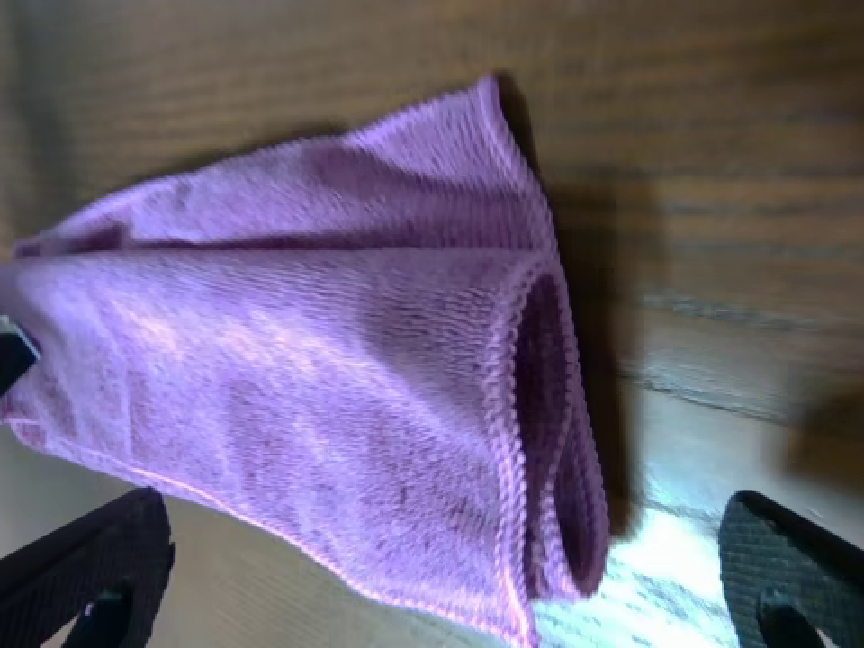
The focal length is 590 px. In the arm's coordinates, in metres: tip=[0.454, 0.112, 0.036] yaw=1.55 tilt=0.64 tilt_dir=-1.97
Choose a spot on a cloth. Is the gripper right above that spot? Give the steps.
Cloth: pixel (292, 312)
Where the gripper would land: (489, 494)
Error right in the image ≈ -0.054 m
Error up in the image ≈ 0.028 m
Image right, in the arm's axes = (cos(yaw), sin(yaw)) = (cos(1.55), sin(1.55)) = (0.021, 1.000)
Image up, in the arm's axes = (-sin(yaw), cos(yaw)) = (-1.000, 0.021)
Move = error right · image right + error up · image up = -0.054 · (0.021, 1.000) + 0.028 · (-1.000, 0.021) = (-0.029, -0.053) m
Target = tip + move = (0.454, 0.112) + (-0.029, -0.053) = (0.425, 0.059) m
Length of the move = √((-0.029)² + (-0.053)²) = 0.060 m
Lined up (within 0.02 m)? 0.060 ≥ 0.02, so no
